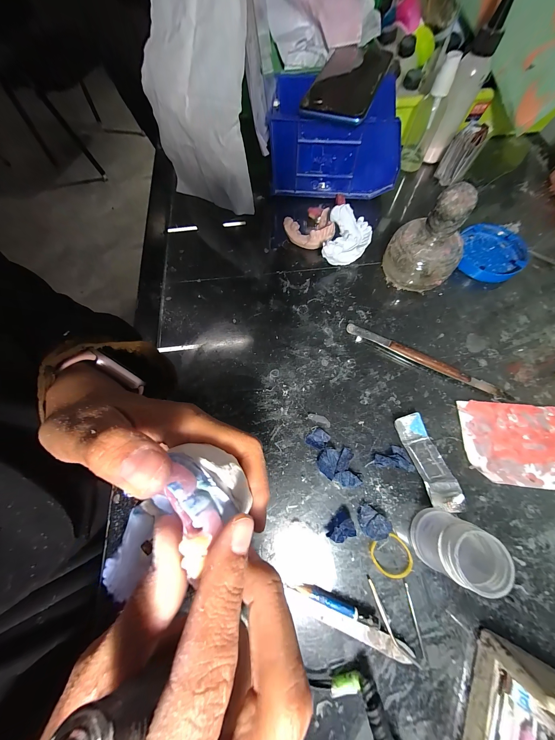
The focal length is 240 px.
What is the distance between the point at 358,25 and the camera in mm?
301

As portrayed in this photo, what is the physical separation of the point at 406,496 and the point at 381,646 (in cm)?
10.6

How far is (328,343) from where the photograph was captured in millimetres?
267

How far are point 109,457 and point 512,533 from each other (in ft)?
1.001

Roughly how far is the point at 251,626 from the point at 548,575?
266 mm

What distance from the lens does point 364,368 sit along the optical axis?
257mm

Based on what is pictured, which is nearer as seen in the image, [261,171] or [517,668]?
[517,668]

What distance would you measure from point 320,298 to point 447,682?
0.342 m

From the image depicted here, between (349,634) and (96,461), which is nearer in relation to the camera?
(96,461)

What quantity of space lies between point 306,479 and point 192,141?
390 mm

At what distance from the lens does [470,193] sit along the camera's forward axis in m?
0.202

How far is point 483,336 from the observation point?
0.267m

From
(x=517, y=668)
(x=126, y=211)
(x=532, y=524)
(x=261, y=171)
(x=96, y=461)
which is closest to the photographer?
(x=96, y=461)

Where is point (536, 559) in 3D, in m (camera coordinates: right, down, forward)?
(0.214, 0.156, 0.197)

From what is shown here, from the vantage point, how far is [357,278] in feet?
0.983

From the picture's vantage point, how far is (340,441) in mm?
234

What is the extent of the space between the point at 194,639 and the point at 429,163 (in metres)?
0.559

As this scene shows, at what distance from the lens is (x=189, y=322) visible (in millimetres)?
285

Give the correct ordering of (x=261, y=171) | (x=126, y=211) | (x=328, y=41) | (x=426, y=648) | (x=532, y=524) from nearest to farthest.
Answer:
(x=426, y=648) → (x=532, y=524) → (x=328, y=41) → (x=261, y=171) → (x=126, y=211)

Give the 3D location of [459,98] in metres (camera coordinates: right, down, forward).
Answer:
(0.230, -0.342, 0.301)

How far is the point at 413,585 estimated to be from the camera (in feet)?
0.634

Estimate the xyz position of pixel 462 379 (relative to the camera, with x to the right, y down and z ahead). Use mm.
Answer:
(189, 10, 244)

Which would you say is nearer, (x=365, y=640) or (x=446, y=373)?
(x=365, y=640)
